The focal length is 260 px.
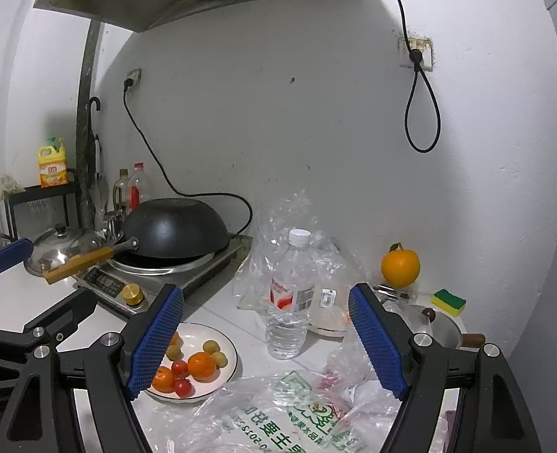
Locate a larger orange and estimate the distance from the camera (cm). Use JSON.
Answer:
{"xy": [400, 266], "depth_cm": 54.0}

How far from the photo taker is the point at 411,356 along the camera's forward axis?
7.4 centimetres

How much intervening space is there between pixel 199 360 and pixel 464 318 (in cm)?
72.0

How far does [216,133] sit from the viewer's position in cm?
74.8

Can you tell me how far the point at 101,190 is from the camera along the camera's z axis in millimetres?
972

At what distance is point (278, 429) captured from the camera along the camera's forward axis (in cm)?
27.7

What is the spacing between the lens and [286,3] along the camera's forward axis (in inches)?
22.24

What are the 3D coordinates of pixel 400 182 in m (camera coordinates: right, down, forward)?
(0.307, -0.106, 0.602)

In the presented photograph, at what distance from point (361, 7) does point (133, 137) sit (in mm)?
925

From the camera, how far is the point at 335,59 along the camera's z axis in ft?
1.888

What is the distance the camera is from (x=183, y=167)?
819 mm

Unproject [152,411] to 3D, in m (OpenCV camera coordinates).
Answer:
(-0.172, 0.264, 0.269)

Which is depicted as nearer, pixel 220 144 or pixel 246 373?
pixel 246 373

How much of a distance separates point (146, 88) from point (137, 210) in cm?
54.4

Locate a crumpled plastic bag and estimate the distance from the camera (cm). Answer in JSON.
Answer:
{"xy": [269, 425], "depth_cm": 28.2}

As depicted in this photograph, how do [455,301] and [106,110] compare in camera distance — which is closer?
[455,301]

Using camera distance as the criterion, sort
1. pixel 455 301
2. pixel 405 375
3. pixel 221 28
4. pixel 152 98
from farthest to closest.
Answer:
pixel 152 98 → pixel 221 28 → pixel 455 301 → pixel 405 375

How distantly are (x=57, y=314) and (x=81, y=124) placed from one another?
3.947ft

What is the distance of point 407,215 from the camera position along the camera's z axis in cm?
61.3

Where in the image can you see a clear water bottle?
[291,298]
